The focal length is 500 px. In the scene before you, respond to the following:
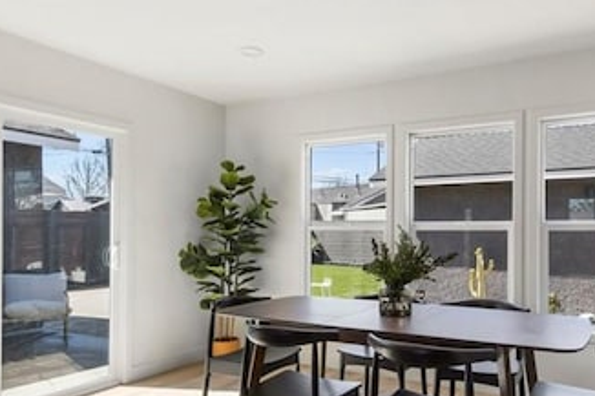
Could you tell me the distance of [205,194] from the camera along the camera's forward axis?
5.13 metres

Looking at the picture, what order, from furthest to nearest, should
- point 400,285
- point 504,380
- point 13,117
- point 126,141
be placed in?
point 126,141
point 13,117
point 400,285
point 504,380

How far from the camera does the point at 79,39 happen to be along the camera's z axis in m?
3.69

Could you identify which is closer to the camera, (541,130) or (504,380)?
(504,380)

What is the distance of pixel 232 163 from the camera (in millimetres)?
4862

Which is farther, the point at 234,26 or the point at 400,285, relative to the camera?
the point at 234,26

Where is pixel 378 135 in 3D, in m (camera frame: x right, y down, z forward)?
(0.74, -0.53, 4.36)

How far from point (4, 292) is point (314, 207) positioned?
252 centimetres

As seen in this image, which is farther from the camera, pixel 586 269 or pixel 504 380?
pixel 586 269

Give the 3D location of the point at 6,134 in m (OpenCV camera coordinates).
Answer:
(-1.96, -0.42, 3.73)

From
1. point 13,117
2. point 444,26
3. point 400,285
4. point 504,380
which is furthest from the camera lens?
point 13,117

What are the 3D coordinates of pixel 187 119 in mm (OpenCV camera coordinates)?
(-1010, -725, 4962)

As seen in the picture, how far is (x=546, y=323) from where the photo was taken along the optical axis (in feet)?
7.28

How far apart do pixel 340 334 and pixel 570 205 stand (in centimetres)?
228

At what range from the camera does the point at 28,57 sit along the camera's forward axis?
3.77m

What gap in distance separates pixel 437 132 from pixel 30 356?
3.57 m

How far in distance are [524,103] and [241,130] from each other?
109 inches

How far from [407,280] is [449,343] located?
0.66m

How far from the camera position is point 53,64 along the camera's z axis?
391 cm

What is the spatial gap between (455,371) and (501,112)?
6.89 ft

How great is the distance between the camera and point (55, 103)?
12.8 ft

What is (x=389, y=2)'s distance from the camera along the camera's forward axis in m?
2.90

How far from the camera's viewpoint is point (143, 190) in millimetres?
4531
